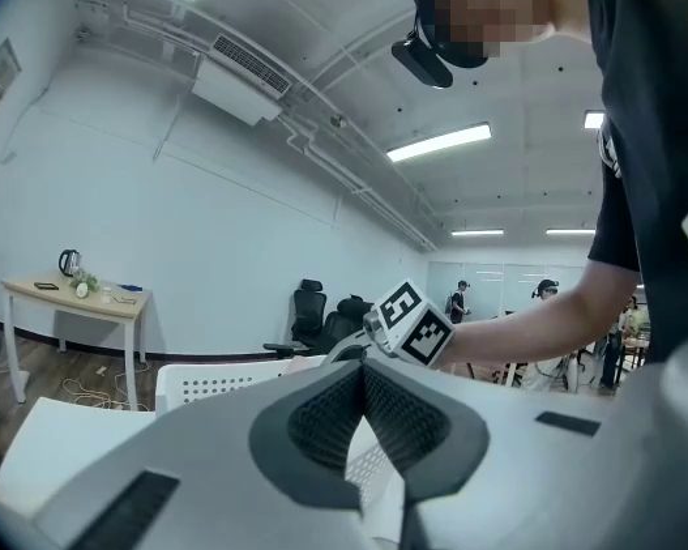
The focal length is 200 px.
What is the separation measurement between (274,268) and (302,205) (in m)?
1.056

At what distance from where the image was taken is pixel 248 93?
4.863ft

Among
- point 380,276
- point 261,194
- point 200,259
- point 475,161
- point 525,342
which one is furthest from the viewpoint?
point 380,276

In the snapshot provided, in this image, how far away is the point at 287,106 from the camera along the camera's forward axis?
1.861m

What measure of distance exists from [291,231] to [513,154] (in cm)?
403.5

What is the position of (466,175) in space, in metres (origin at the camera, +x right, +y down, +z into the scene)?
(2.572, -2.089, 3.397)

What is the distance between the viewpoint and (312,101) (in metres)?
2.117

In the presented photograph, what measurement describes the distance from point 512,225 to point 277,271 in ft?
20.429

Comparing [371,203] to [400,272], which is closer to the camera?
[371,203]

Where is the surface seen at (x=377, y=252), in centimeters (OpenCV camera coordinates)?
(76.8, -50.3, 439.7)

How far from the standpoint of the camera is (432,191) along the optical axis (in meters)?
4.343

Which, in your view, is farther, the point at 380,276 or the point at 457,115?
the point at 380,276

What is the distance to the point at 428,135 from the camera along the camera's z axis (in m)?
2.617

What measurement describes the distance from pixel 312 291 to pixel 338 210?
5.066ft

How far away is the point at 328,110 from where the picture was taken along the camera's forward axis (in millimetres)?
2274

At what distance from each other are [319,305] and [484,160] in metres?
3.931

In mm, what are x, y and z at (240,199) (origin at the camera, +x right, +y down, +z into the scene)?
(-1333, -947, 2291)

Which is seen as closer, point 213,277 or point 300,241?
point 213,277

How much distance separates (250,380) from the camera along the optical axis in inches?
13.89

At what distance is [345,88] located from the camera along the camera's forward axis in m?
2.040

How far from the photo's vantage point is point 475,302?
4747 mm

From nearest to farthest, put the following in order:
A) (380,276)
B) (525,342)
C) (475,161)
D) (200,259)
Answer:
(525,342) < (200,259) < (475,161) < (380,276)

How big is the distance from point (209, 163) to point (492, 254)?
257.33 inches
